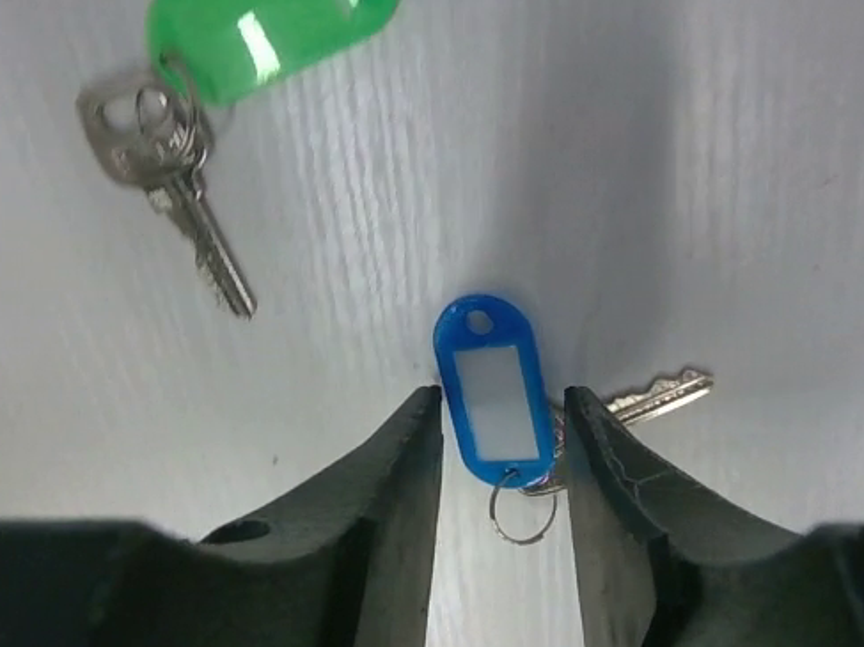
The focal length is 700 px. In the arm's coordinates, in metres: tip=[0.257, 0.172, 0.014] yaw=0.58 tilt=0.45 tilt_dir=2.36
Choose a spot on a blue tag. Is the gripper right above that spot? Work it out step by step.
Blue tag: pixel (486, 355)
Going straight down, the gripper lands at: (505, 393)
Gap right in the picture ≈ -0.003 m
Gap up in the picture ≈ 0.009 m
Picture right, in the arm's axes = (cos(yaw), sin(yaw)) = (cos(0.58), sin(0.58)) = (0.836, 0.548)
Picture up, in the arm's axes = (-sin(yaw), cos(yaw)) = (-0.548, 0.836)
Move = gap right · picture right + gap up · picture up = -0.003 · (0.836, 0.548) + 0.009 · (-0.548, 0.836) = (-0.007, 0.006) m
Target = tip + move = (0.257, 0.172) + (-0.007, 0.006) = (0.250, 0.178) m
Distance to move = √((-0.007)² + 0.006²) = 0.009 m
Lined up (within 0.02 m)? 0.009 < 0.02, so yes
